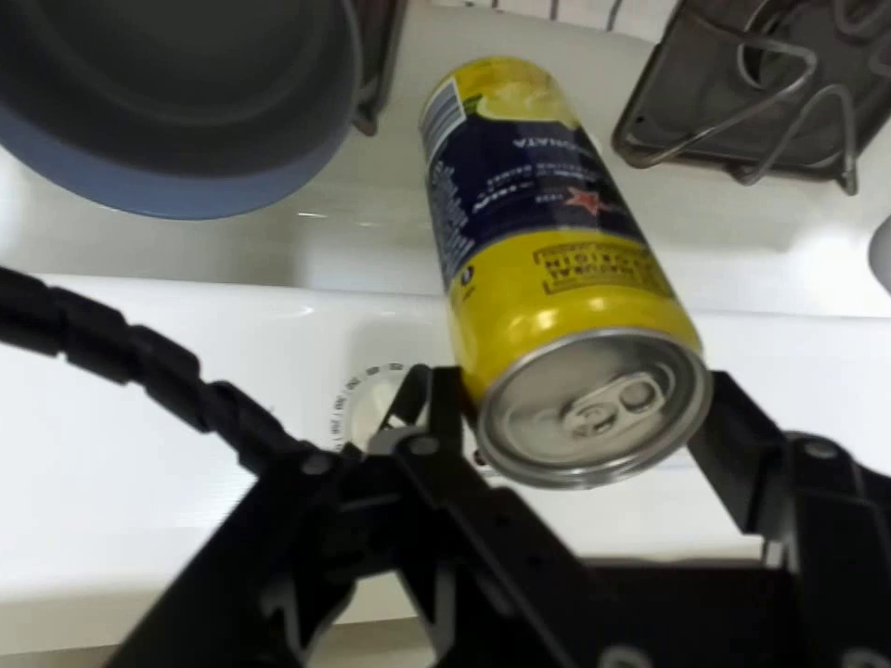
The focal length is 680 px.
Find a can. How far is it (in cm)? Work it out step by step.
Position in the image: (540, 199)
Edge pixels: (447, 295), (648, 245)
Apparent size = √((648 − 447)² + (295 − 245)²) = 207 px
Real size ≈ 4.9 cm
Distance from the camera = focal length × real size ÷ apparent size = 680 × 4.9 ÷ 207 = 16.1 cm
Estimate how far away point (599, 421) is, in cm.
15.5
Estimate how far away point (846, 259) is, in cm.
62.8
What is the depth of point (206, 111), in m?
0.374
